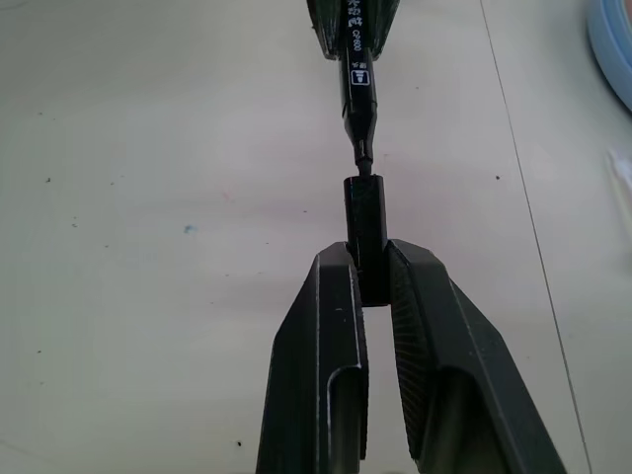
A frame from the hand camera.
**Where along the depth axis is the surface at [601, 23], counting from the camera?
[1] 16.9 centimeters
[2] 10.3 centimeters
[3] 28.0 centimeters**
3

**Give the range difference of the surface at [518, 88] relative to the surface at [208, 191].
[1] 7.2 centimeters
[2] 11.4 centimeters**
2

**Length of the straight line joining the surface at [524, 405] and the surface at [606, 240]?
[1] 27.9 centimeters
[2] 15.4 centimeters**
1

